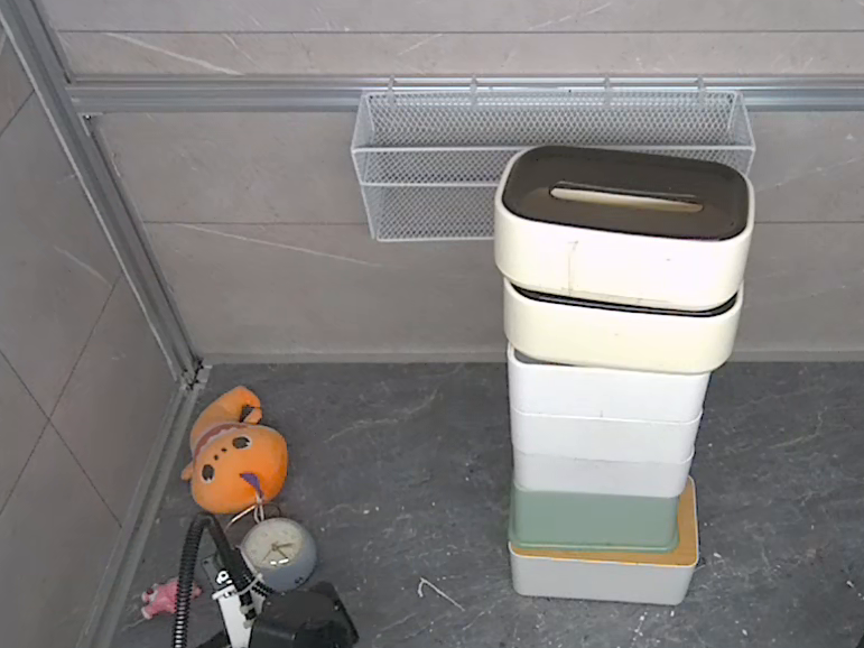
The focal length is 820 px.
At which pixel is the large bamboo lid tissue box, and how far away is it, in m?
(591, 577), 0.921 m
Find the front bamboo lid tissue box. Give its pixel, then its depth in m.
(652, 438), 0.775 m
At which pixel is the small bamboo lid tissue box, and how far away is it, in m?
(536, 475), 0.829 m
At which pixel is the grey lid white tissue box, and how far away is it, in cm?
(536, 387), 72.6 cm
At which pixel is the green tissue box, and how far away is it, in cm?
(540, 521), 89.4 cm
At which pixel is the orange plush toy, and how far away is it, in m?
(238, 460), 1.000 m
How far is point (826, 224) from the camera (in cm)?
109.7
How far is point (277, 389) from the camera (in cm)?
119.6
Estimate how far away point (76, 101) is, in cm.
93.0
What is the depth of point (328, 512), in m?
1.061
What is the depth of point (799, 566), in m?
1.013
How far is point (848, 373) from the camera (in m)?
1.219
